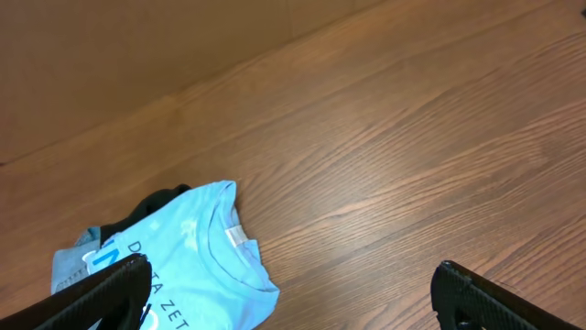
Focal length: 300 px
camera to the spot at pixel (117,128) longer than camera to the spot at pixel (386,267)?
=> Yep.
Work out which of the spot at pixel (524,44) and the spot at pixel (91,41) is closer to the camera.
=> The spot at pixel (91,41).
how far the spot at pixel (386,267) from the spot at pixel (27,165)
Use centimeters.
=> 74.2cm.
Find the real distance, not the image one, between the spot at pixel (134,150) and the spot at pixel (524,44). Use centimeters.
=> 80.2cm.
